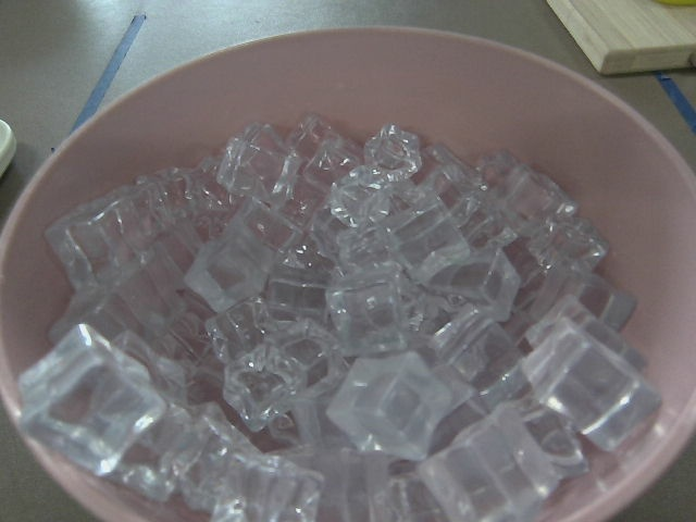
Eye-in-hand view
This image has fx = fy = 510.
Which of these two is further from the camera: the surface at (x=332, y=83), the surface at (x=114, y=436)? The surface at (x=332, y=83)
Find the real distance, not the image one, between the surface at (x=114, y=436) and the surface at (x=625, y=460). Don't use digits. Eleven centimetres
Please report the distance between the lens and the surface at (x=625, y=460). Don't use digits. Eleven centimetres
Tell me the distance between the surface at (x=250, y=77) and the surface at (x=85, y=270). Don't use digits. Ten centimetres
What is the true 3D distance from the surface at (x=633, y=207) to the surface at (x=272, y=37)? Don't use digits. Fifteen centimetres
